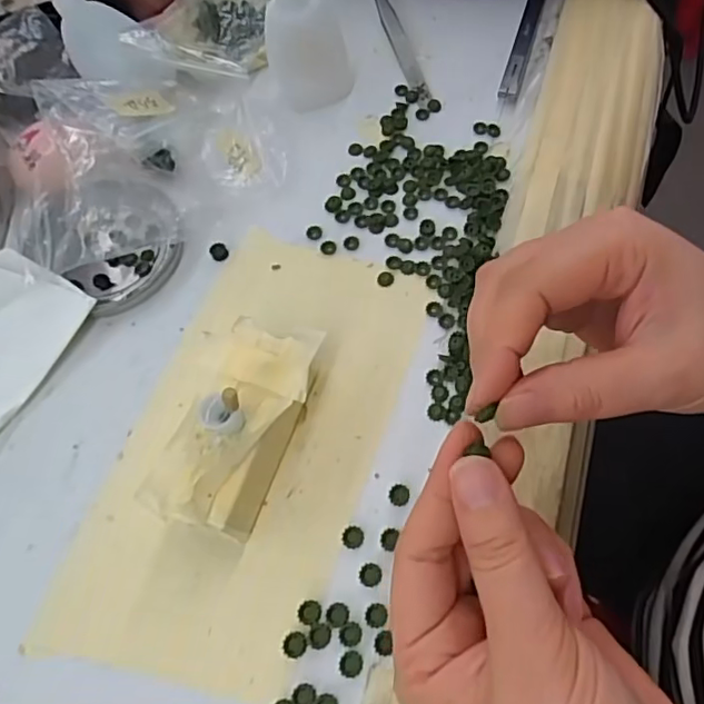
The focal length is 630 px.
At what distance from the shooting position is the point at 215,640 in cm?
27.5

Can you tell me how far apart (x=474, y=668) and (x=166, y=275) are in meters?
0.239

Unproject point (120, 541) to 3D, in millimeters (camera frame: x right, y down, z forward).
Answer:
(-92, 76, 297)

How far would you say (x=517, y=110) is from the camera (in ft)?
1.140

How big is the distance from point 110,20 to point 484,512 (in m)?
0.355

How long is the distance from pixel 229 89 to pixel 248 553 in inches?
10.32

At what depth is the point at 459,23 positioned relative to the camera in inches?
15.25

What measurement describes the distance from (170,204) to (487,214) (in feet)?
0.563

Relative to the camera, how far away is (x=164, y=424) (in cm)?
31.3

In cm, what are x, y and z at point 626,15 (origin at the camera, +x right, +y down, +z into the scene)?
(17.8, -21.8, 35.9)

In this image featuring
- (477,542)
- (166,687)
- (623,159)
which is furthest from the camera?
(623,159)

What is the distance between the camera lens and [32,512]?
30.9 centimetres

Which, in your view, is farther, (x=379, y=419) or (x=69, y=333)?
(x=69, y=333)

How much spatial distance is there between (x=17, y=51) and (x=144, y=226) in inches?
5.22

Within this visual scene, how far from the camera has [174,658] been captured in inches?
10.87

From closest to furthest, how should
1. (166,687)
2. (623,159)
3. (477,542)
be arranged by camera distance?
(477,542) → (166,687) → (623,159)

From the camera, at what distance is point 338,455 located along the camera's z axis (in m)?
0.293

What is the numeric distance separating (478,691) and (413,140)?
0.890 feet

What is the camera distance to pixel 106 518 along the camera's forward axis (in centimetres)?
30.2

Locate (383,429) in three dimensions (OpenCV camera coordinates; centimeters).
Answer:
(1.8, 3.3, 29.5)

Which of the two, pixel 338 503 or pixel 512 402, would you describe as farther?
pixel 338 503

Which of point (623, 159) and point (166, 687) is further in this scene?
point (623, 159)

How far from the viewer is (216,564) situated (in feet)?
0.936
